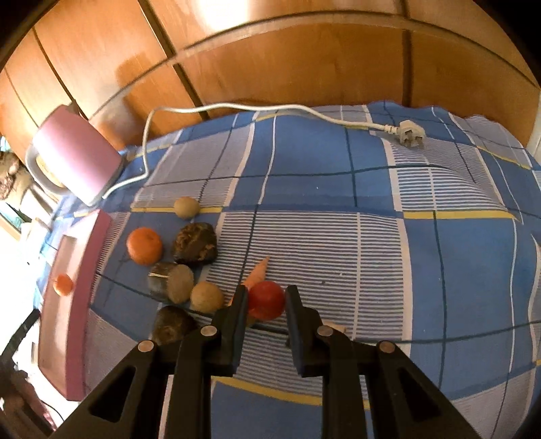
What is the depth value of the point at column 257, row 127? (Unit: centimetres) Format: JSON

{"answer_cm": 26.9}

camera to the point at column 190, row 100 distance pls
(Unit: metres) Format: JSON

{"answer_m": 0.333}

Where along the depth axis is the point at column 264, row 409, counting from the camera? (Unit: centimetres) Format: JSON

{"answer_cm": 11.0}

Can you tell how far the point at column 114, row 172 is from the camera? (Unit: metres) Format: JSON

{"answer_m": 0.349}

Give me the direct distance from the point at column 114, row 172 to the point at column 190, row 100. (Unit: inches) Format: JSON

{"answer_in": 8.8}

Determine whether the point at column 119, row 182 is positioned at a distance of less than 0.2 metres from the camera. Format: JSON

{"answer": false}

